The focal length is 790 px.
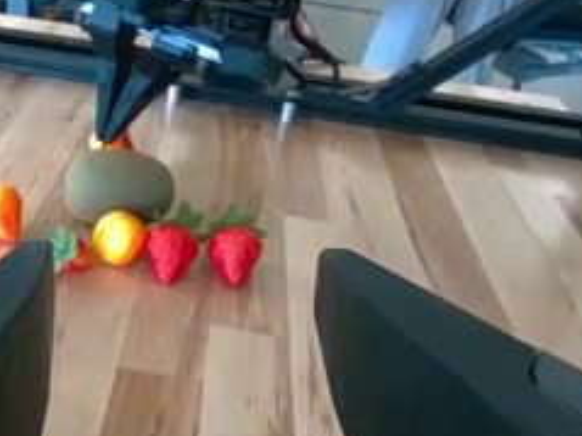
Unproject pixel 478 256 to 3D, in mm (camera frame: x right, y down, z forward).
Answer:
(125, 26, 591)

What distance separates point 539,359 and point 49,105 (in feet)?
2.147

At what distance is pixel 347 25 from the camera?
3793 mm

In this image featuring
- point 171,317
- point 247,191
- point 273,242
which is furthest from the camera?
point 247,191

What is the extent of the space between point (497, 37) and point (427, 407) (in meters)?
0.702

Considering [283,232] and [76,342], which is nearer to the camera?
[76,342]

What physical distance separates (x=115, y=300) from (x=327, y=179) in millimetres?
259

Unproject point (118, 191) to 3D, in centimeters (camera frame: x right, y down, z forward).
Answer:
(-11.0, -1.7, 49.2)

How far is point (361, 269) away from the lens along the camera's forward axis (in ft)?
0.331

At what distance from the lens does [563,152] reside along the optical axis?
80.1 centimetres

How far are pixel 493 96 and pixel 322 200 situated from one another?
329 millimetres

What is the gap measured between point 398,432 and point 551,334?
0.455 meters

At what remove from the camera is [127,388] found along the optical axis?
0.390 metres

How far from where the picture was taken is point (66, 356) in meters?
0.399

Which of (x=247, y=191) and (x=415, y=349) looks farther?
(x=247, y=191)

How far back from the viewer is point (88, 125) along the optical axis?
0.664 metres

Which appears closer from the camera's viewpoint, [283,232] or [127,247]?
[127,247]

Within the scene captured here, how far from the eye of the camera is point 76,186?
49.8 cm

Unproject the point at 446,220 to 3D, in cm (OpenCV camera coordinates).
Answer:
(11.2, 0.1, 63.3)

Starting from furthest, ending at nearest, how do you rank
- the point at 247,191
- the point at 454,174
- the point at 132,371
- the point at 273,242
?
1. the point at 454,174
2. the point at 247,191
3. the point at 273,242
4. the point at 132,371

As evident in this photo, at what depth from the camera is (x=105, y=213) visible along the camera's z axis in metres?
0.490

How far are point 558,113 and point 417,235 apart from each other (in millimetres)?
320

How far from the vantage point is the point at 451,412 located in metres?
0.078
